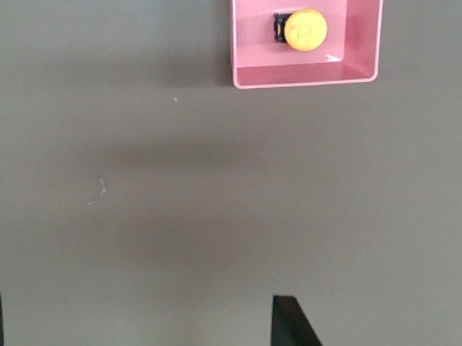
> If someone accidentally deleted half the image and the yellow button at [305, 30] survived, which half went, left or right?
Left
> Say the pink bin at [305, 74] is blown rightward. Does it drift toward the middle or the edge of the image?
The edge
